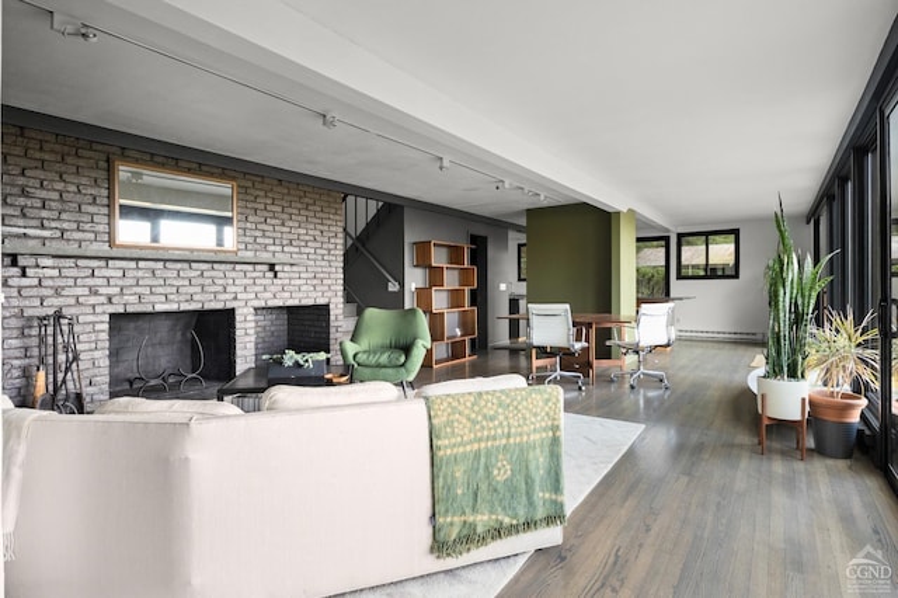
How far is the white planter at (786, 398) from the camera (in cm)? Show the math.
Edge pixels: (756, 399), (808, 399)
Real size ≈ 33.3 cm
Apparent size = 808 - 756 = 52 px
Focal length ≈ 510 px
Distance = focal length * real size / apparent size = 510 * 33.3 / 52 = 326.6 cm
